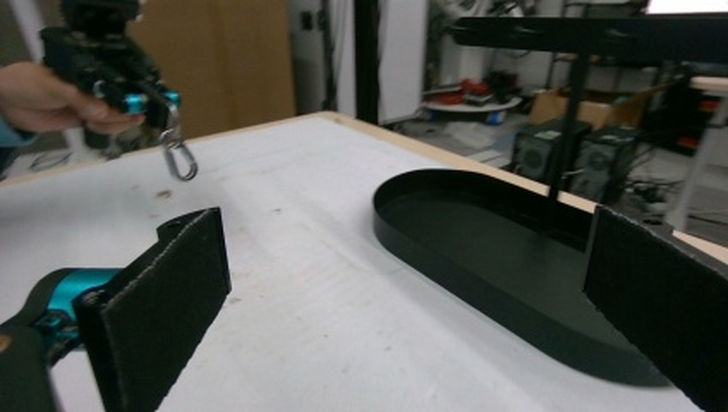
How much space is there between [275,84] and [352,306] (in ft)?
6.607

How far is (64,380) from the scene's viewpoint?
23.4 cm

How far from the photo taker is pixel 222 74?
6.214 feet

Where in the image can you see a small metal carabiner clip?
(179, 158)

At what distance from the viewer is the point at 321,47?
2202 mm

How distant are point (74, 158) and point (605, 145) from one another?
260.4 cm

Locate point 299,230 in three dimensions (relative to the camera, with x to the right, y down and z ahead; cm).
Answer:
(-6.6, 2.6, 38.4)

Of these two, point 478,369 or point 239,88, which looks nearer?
point 478,369

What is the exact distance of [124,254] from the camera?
13.80 inches

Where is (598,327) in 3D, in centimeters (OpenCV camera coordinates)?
(16.8, 8.7, 26.5)

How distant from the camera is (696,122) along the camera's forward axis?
225.3 cm

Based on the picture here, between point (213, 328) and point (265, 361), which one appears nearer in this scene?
point (265, 361)

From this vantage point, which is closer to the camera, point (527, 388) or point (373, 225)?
point (527, 388)

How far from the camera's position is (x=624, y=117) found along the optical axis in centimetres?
225.8

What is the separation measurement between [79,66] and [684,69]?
2.988 m

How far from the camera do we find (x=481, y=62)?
10.667 feet

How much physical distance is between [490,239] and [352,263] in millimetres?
137

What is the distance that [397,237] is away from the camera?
33.0 cm
